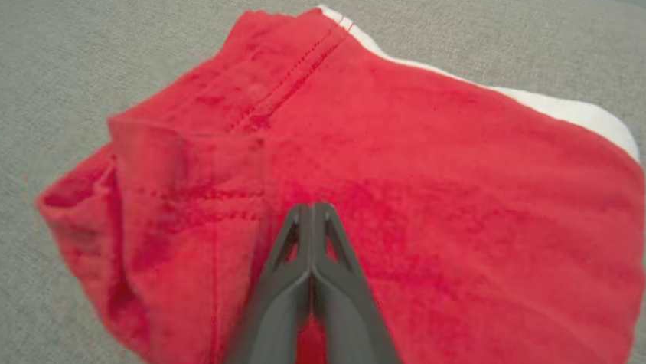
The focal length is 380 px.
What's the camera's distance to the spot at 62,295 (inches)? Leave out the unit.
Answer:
5.8
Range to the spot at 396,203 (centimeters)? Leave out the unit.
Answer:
13.2
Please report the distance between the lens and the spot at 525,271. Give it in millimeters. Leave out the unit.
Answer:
125
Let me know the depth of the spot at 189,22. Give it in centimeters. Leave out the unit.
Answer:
24.1
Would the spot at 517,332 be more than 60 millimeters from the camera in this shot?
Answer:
Yes
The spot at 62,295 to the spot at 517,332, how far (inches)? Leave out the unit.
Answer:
6.6
